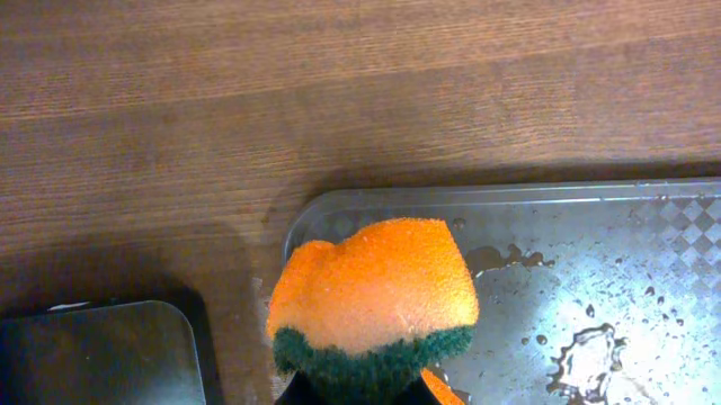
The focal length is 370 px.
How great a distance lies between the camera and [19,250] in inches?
10.83

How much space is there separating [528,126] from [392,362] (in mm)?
256

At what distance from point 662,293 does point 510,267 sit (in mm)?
126

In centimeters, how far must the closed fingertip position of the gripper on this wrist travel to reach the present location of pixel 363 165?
19.0

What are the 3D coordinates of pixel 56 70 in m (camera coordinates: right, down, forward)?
(-0.222, -0.097, 0.264)

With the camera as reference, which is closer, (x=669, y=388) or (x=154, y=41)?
(x=154, y=41)

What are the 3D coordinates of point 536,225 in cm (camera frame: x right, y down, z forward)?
(13.5, 1.7, 28.0)

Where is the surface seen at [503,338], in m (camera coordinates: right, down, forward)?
(0.112, 0.107, 0.289)

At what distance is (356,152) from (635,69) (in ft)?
0.72

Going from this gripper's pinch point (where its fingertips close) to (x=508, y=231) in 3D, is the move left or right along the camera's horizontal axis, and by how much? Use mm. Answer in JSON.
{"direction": "right", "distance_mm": 114}

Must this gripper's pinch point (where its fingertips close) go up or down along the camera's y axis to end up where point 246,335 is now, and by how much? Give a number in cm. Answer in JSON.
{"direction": "down", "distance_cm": 7.0}

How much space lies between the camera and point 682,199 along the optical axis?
279 mm

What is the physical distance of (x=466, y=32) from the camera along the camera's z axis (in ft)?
0.88

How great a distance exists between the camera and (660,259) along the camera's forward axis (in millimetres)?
285

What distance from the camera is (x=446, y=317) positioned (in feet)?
0.24

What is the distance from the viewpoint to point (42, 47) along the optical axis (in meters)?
0.26

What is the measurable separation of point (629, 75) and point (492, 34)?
11.0 cm

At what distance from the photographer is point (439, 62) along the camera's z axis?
270 mm

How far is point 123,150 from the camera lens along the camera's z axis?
27.0 centimetres

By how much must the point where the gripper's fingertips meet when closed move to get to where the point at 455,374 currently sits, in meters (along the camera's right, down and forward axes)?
(0.076, 0.103, 0.196)

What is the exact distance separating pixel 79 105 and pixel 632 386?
1.593 feet

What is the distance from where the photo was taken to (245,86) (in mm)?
268
